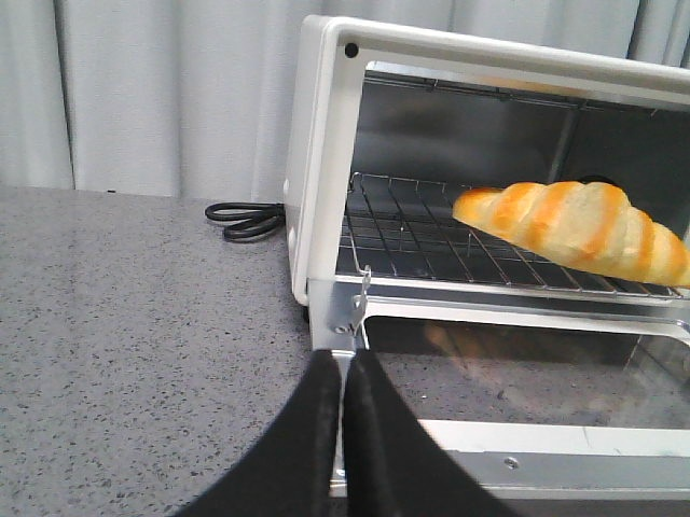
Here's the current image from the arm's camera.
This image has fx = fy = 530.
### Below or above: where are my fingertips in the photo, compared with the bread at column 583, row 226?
Below.

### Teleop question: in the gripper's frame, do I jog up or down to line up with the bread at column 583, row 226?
Down.

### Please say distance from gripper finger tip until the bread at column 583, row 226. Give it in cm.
25.7 centimeters.

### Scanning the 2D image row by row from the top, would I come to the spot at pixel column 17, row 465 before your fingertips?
No.

